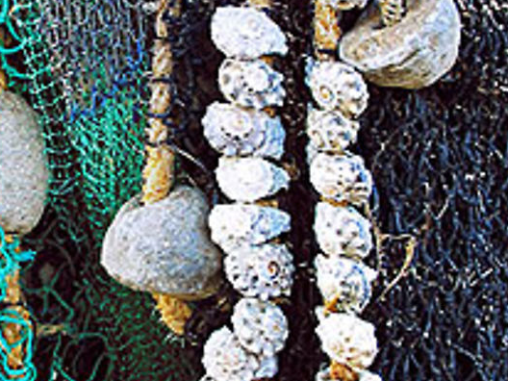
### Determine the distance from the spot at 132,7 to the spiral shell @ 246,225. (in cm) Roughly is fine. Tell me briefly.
Estimated: 14 cm.

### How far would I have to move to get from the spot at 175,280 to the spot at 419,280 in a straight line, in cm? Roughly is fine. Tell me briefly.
approx 15 cm

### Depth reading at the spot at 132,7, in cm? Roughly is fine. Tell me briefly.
About 101 cm.

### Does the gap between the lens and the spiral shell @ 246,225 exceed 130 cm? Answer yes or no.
no

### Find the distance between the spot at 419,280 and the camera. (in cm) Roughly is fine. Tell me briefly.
It's roughly 104 cm from the lens.

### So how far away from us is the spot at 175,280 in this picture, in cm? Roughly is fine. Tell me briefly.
Depth: 100 cm.

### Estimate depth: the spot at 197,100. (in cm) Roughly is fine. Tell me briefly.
Depth: 103 cm.

